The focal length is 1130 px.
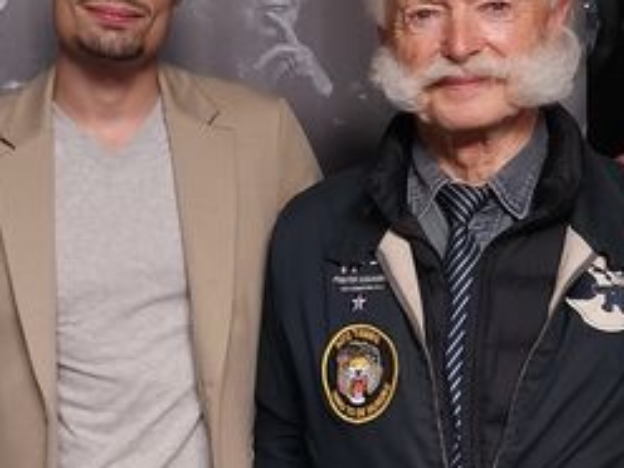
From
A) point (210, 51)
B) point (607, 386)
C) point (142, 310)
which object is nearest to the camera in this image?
point (607, 386)

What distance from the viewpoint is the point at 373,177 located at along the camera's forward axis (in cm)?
137

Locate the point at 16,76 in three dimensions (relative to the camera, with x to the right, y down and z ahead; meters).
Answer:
(-0.58, -0.31, 2.20)

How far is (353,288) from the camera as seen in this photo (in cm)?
135

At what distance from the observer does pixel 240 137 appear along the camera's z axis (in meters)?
1.59

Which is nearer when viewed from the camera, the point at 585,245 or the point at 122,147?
the point at 585,245

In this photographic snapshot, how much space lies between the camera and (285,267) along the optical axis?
1438 mm

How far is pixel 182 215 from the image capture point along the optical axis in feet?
4.99

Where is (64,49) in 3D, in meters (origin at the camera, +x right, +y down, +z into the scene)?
(-0.35, -0.26, 1.56)

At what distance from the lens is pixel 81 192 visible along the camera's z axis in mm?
1544

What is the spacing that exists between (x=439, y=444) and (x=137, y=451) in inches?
18.2

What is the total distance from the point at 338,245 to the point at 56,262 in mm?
398

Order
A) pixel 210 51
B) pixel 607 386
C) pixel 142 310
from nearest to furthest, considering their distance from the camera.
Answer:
pixel 607 386 < pixel 142 310 < pixel 210 51

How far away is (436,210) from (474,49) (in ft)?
0.64

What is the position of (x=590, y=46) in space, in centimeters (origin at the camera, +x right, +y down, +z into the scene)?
(72, -48, 300)

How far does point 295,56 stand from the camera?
7.44ft

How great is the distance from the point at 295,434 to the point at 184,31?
1022 millimetres

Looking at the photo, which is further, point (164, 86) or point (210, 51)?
point (210, 51)

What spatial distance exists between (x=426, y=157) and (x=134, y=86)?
0.45m

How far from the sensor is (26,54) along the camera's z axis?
7.21 feet

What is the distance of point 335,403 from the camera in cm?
133

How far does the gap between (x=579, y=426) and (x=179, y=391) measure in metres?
0.54

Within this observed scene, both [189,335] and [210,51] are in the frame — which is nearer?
[189,335]
